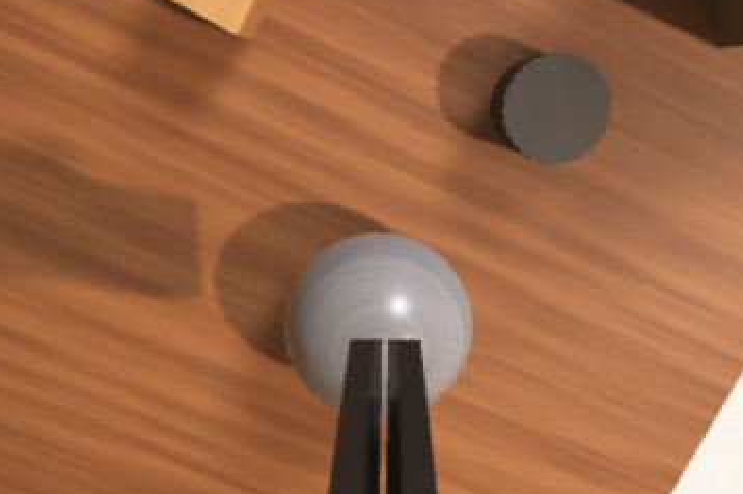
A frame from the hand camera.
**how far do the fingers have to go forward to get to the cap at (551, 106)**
5.3 cm

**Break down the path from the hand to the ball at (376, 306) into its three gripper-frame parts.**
0.2 cm to the left, 0.7 cm up, 3.2 cm forward

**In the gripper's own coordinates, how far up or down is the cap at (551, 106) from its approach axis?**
4.6 cm up

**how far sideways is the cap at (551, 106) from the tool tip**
3.6 cm to the right

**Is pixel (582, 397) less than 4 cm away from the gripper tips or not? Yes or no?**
no

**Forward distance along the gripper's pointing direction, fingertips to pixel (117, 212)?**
7.1 cm

